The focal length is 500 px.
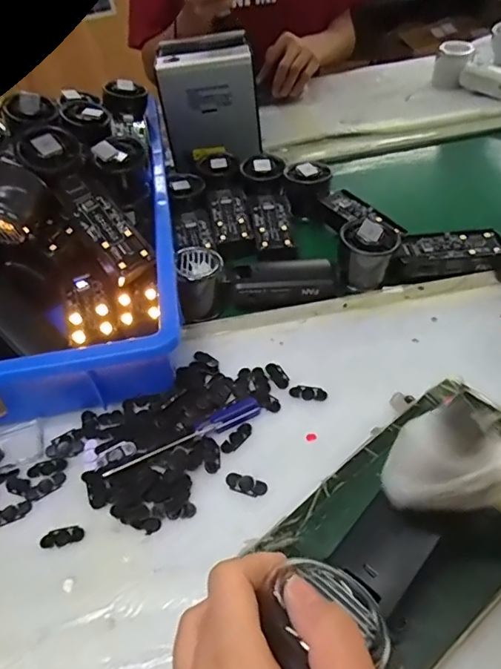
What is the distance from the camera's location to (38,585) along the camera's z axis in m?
0.32

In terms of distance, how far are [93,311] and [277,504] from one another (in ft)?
0.81

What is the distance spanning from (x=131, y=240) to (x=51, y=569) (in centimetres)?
28.1

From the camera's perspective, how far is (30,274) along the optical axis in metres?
0.49

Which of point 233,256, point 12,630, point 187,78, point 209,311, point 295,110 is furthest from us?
point 295,110

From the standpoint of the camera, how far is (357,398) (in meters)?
0.40

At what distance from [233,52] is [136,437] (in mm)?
511

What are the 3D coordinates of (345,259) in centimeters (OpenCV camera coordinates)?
(9.4, -7.4, 49.9)

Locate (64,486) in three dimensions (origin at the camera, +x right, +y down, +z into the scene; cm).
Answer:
(-13.6, 11.1, 36.8)

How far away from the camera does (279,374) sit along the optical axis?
42.1cm

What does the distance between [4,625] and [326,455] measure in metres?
0.23

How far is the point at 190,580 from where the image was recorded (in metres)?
0.31

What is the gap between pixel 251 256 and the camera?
546 millimetres

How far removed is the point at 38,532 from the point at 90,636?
3.32 inches

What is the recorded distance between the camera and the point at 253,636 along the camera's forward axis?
7.40 inches

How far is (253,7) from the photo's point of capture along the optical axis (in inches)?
41.14

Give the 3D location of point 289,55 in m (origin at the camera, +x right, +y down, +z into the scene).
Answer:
(0.065, -0.465, 0.841)

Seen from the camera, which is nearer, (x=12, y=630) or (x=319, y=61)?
(x=12, y=630)

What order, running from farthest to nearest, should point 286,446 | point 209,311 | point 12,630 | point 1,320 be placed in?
point 209,311 → point 1,320 → point 286,446 → point 12,630

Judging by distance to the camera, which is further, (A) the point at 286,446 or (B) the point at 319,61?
(B) the point at 319,61

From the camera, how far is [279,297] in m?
0.50

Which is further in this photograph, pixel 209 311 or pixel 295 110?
pixel 295 110

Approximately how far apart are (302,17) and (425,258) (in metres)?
0.82
